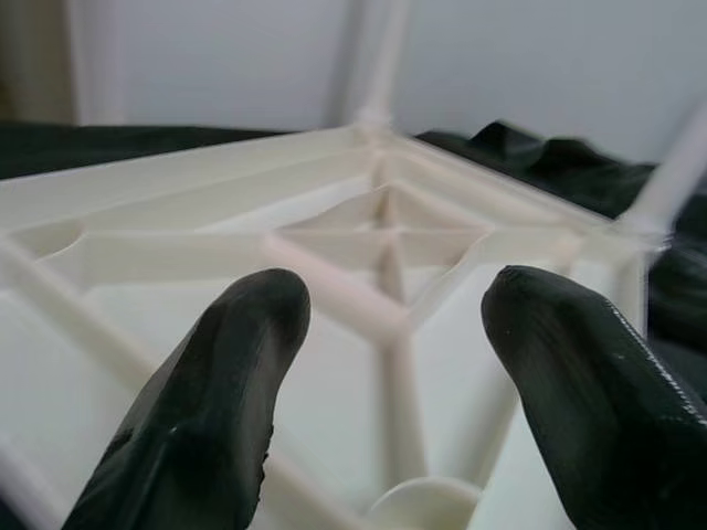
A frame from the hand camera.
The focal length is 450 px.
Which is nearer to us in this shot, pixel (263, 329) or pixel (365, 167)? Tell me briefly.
Pixel (263, 329), it seems.
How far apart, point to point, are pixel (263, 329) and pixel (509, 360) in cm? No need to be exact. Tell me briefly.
Just about 5 cm.
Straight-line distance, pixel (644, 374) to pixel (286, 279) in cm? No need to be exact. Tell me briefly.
Best guess: 6 cm.
